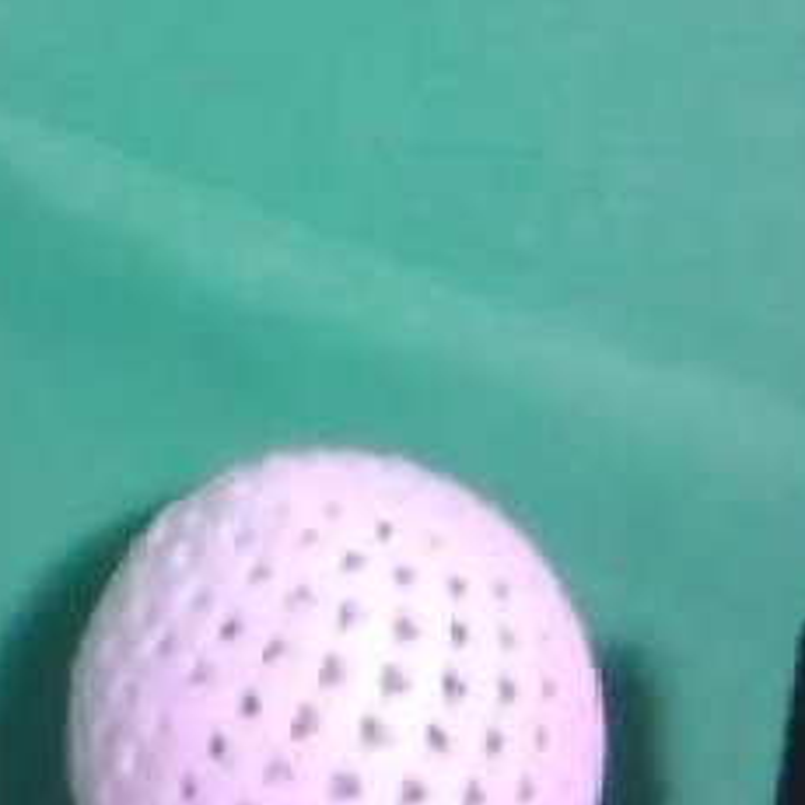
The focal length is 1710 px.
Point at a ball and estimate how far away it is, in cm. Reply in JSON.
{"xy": [337, 736], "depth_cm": 12.2}
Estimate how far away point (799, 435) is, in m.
0.163
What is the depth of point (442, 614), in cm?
12.6
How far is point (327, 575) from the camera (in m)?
0.126
